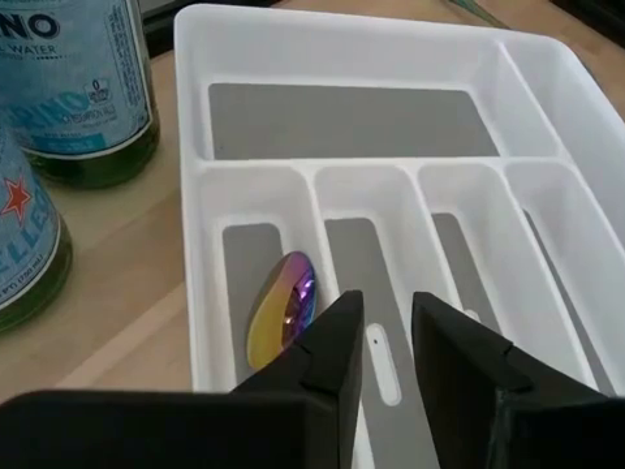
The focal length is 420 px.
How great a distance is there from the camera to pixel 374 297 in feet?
0.77

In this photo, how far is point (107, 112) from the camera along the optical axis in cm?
20.0

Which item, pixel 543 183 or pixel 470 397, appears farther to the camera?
pixel 543 183

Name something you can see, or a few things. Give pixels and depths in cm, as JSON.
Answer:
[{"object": "iridescent spoon", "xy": [284, 306], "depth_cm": 20.2}]

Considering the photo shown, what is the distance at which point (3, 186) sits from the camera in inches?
5.83

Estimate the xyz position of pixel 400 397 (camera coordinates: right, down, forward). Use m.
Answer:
(0.044, 0.082, 0.207)

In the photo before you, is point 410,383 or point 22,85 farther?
point 410,383

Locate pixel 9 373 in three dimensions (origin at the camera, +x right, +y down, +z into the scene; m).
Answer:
(-0.131, 0.060, 0.187)

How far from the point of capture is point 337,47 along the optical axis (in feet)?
1.04

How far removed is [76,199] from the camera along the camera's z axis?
0.776ft

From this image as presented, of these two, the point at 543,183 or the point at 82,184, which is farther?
the point at 543,183

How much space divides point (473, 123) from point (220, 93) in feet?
0.64

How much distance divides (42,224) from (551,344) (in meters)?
0.26

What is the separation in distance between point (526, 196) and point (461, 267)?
0.09 metres

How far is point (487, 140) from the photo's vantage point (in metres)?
0.32

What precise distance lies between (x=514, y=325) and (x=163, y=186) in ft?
0.72

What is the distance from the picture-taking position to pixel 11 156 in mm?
152

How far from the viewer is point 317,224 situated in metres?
0.21
